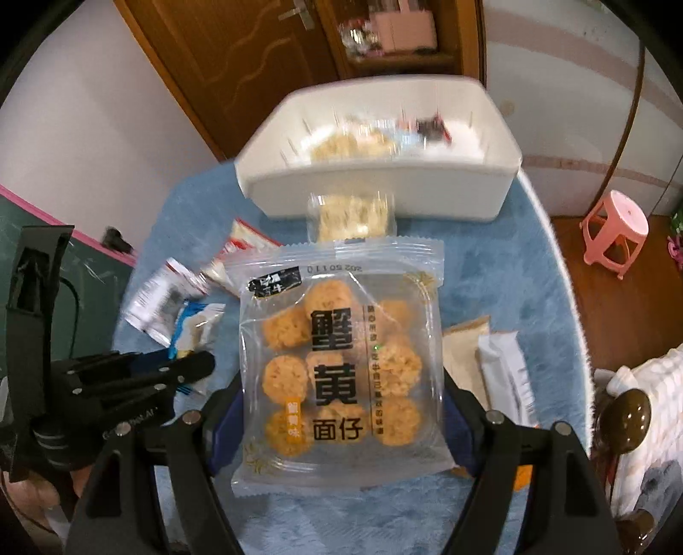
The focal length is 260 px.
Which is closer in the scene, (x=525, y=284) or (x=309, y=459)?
(x=309, y=459)

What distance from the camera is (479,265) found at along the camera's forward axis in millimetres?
228

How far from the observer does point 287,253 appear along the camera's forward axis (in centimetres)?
11.9

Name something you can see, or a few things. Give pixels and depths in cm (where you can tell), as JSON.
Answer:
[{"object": "beige pack", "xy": [462, 354], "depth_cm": 17.5}, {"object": "pink stool", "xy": [615, 230]}, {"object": "white bin", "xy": [376, 188], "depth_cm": 23.8}, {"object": "white sachet", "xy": [504, 376], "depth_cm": 15.4}]

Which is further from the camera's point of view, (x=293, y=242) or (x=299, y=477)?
(x=293, y=242)

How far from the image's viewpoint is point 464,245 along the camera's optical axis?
0.792 feet

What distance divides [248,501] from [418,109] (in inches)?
22.15

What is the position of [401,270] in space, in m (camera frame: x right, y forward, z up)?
(0.026, 0.110, 0.010)

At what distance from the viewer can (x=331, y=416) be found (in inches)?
3.66

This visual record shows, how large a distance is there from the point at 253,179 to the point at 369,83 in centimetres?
25.6

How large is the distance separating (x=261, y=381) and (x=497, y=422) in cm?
9.0

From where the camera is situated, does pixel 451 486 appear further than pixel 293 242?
No

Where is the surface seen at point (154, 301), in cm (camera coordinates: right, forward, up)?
(-23.0, 26.0, -1.0)

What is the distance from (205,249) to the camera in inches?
13.46

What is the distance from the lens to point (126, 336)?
0.32 metres

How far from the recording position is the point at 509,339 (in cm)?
17.3

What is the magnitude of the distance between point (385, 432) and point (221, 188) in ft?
1.51

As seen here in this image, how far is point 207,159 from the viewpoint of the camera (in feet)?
3.99
